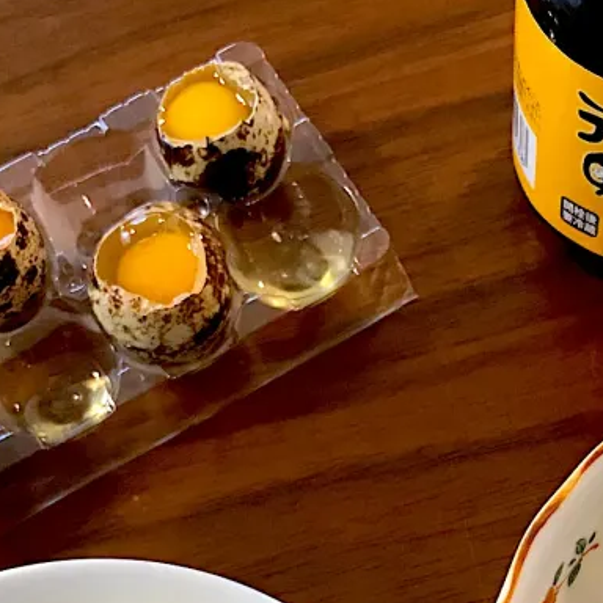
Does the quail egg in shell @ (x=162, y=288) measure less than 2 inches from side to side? Yes.
